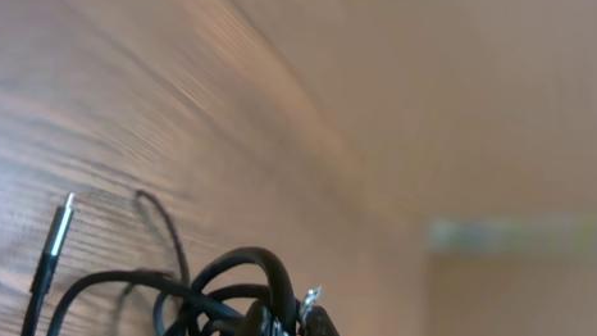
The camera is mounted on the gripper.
How far would I have to move to get from the spot at x=53, y=51 to the spot at x=242, y=145 in a straight line, in m? approx. 0.23 m
How much is the distance from the spot at x=45, y=96 to the spot at x=251, y=114, in m? approx. 0.25 m
Estimate, in the real 3D scene, the distance from the spot at x=569, y=114 to the spot at x=117, y=262. (in m) approx. 0.63 m
